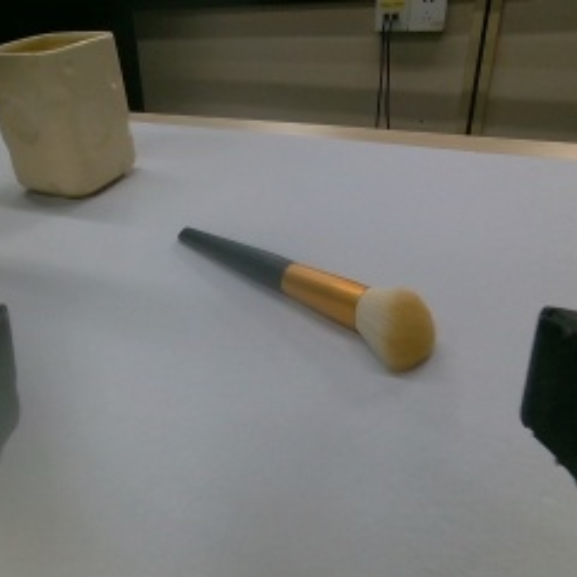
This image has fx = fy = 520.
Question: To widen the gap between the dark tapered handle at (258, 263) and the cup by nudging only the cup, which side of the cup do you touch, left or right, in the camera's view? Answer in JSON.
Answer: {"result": "right"}

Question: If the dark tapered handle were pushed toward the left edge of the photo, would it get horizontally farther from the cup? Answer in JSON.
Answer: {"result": "no"}

